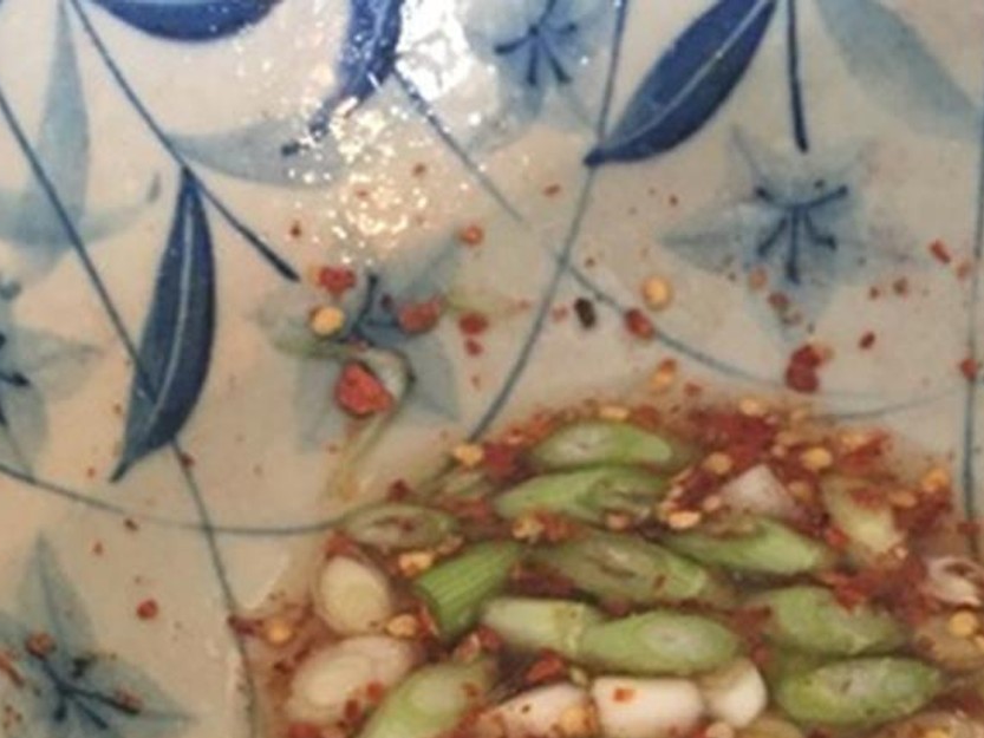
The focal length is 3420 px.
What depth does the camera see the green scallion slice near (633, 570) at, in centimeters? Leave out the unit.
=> 29.3
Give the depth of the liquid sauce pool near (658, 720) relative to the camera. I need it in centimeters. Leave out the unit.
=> 28.3
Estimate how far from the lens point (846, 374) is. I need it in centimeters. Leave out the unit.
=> 31.0
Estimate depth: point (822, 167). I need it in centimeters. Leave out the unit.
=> 31.1
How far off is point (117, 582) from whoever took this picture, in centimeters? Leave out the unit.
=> 29.4
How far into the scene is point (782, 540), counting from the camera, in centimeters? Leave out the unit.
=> 29.4
